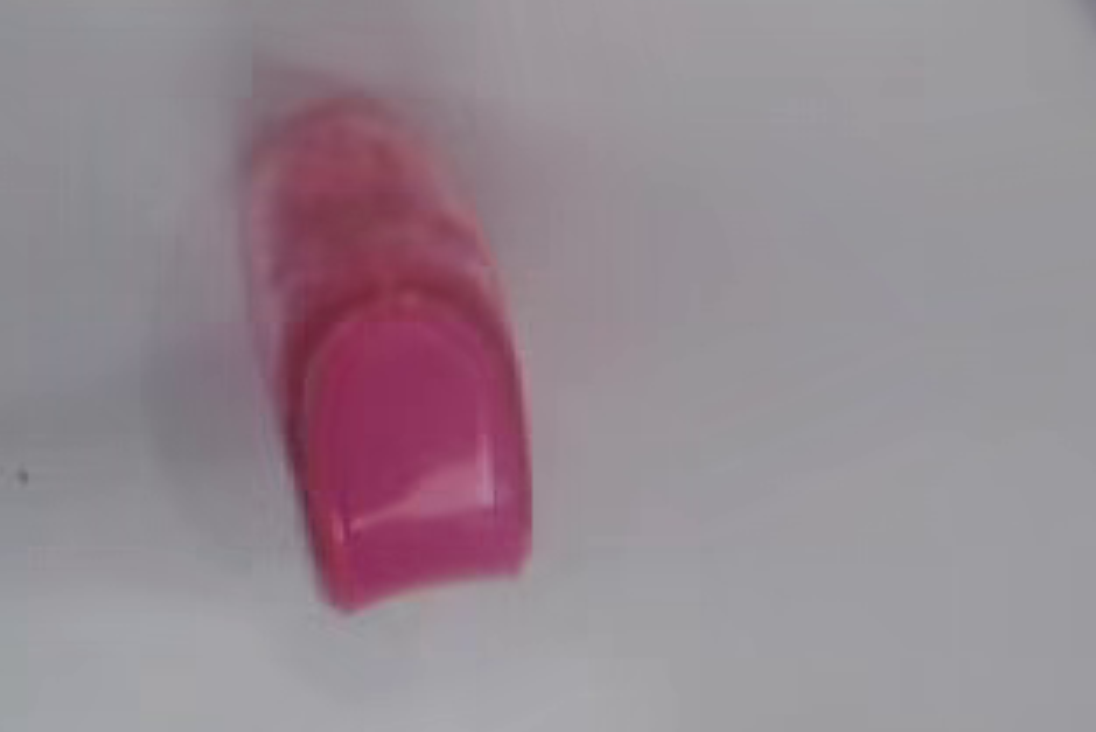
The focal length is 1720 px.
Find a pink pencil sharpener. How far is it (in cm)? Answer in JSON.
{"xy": [390, 404], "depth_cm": 12.9}
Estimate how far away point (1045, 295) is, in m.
0.177
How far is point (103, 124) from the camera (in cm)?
15.0
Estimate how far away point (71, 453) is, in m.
0.165
